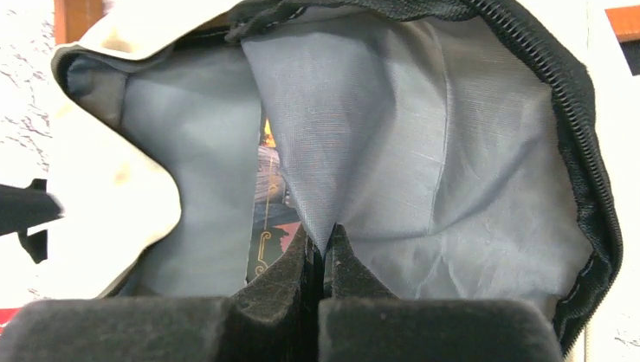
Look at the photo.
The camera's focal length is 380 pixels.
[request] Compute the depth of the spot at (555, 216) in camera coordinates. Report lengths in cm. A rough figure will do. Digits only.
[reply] 21
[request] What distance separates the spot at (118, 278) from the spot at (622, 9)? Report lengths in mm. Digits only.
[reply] 389
